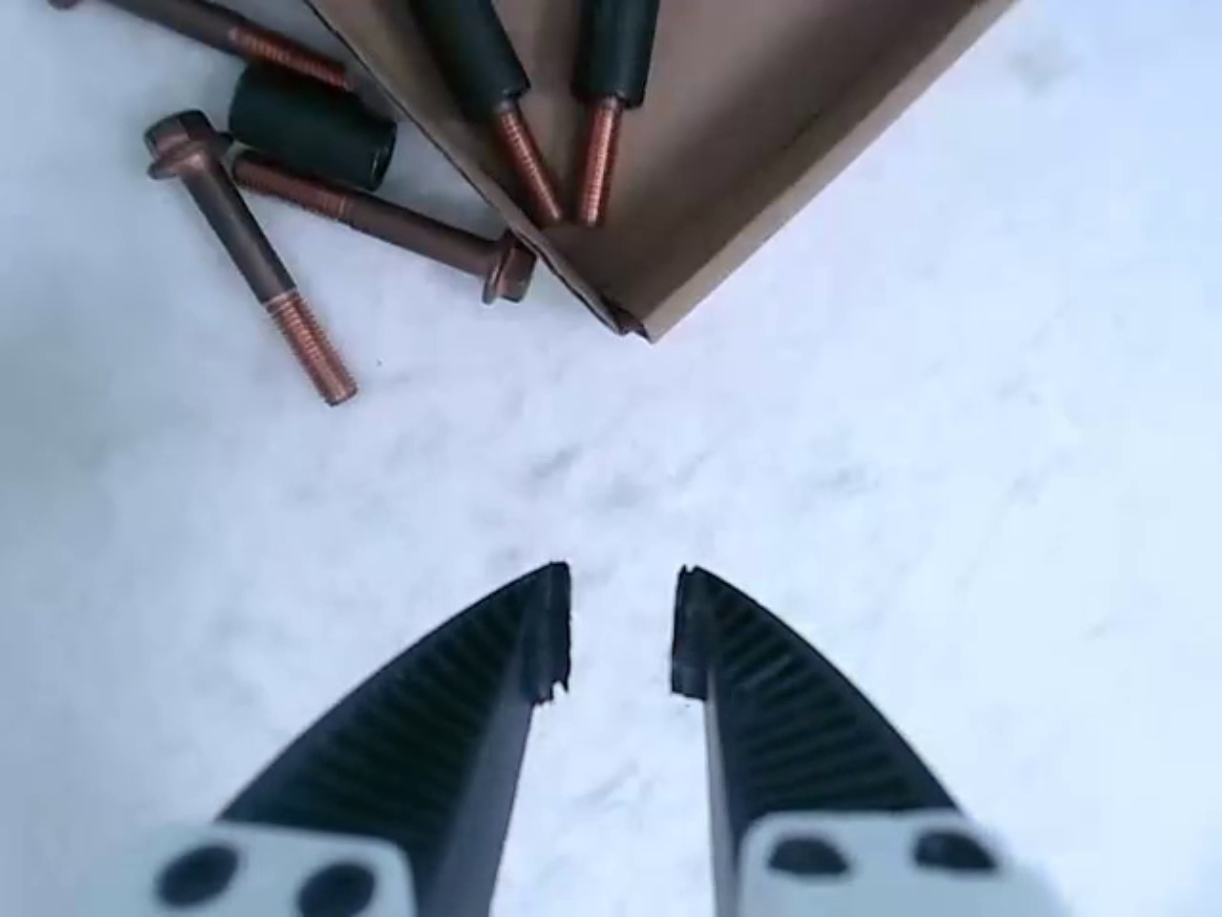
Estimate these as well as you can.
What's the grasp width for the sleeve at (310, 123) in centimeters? ~2.1cm
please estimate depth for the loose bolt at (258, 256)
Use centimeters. ~21.1cm
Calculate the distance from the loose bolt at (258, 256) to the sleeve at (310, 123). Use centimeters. ~3.4cm
